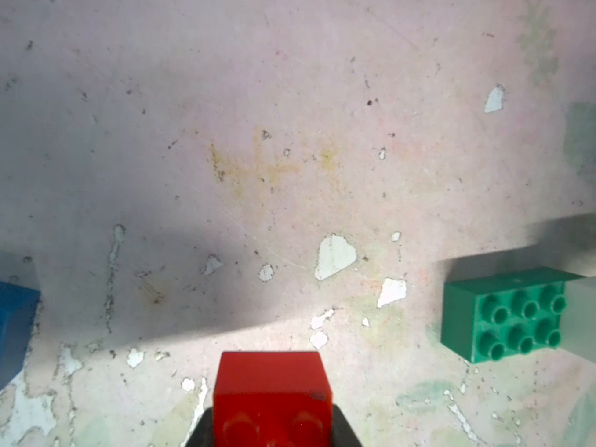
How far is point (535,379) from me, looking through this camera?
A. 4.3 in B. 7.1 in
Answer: B
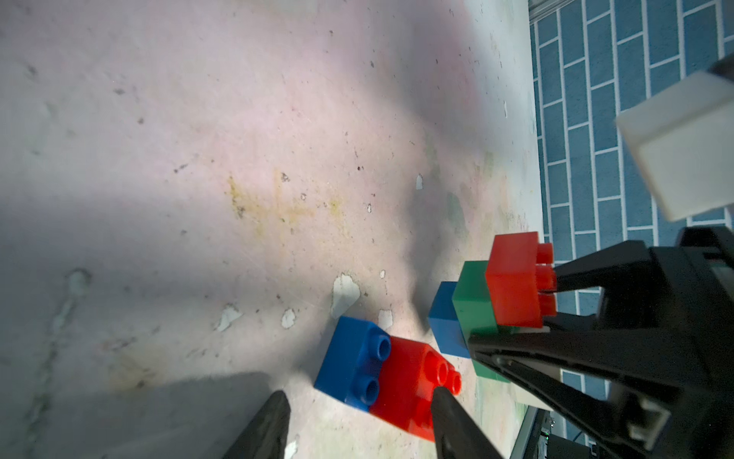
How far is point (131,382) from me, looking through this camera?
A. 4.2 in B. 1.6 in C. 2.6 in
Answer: C
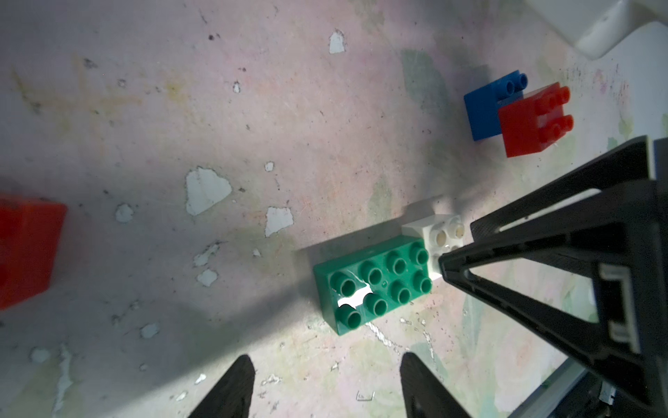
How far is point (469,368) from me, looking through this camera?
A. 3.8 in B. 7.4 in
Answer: B
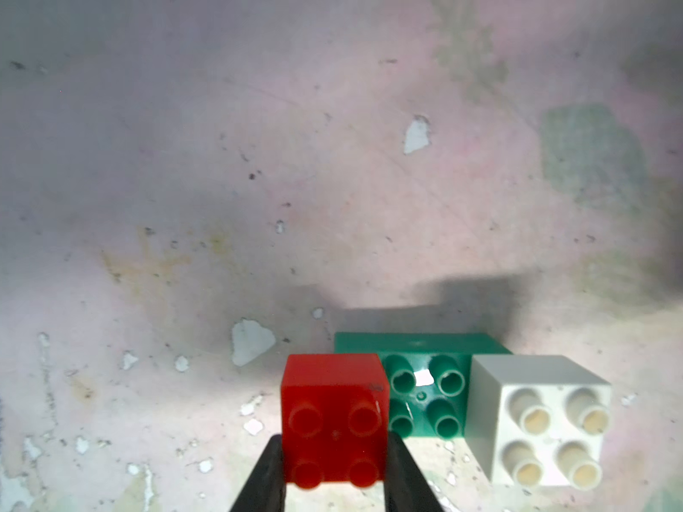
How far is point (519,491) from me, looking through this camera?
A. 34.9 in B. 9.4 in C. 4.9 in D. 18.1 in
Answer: C
